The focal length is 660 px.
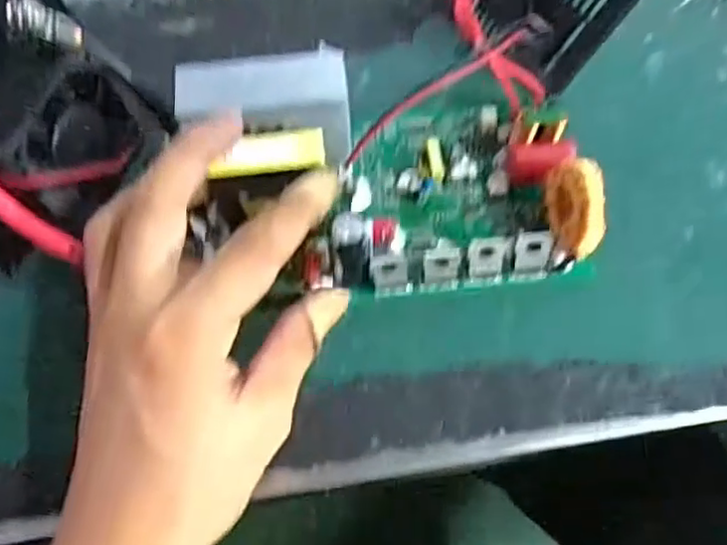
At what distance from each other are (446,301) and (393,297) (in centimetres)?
2.3

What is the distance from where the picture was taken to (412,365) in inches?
11.04

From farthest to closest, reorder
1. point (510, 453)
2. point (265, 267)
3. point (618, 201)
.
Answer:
point (618, 201) → point (510, 453) → point (265, 267)

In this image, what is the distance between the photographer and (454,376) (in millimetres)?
278

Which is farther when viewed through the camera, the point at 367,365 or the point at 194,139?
the point at 367,365

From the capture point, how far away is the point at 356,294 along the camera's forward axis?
288 mm

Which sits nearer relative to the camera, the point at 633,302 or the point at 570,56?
the point at 633,302

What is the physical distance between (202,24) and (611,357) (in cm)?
26.5

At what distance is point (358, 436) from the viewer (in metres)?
0.269

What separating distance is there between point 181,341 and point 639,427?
18.3 cm

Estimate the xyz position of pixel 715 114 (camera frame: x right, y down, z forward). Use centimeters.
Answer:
(17.3, -7.8, 32.6)

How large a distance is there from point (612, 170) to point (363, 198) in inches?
4.77

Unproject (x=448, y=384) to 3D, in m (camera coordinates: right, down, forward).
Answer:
(0.035, 0.047, 0.276)

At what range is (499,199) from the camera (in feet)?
0.995

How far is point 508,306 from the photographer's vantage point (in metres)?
0.285

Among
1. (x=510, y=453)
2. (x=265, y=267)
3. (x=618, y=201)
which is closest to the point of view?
(x=265, y=267)

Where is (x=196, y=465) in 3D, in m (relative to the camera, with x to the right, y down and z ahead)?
(-0.054, 0.062, 0.212)

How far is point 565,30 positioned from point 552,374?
16.3cm

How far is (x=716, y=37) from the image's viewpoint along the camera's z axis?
1.130 feet

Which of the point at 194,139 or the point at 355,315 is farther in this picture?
the point at 355,315

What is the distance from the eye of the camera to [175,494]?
210 millimetres

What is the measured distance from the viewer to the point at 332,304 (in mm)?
261

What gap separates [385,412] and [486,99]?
159 millimetres
